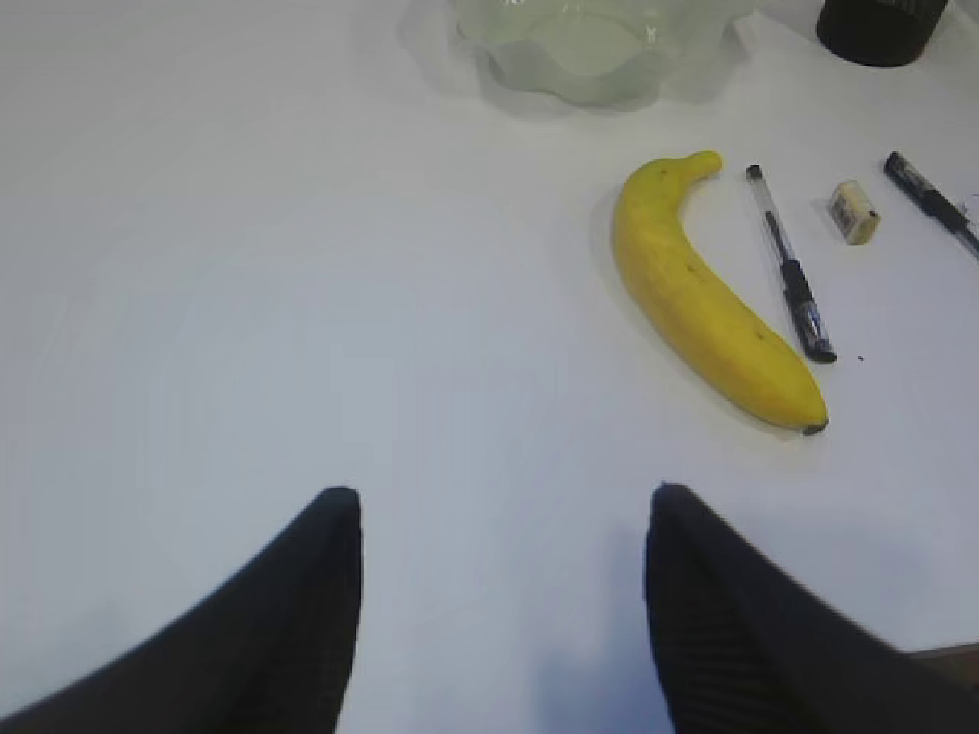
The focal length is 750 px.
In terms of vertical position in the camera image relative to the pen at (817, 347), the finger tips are further down.
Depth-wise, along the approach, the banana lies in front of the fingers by 25.7 cm.
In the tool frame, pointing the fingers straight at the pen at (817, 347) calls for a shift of 16.9 cm to the right and 7.3 cm down.
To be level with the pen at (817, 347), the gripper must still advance 27.2 cm.
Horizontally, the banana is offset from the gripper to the right.
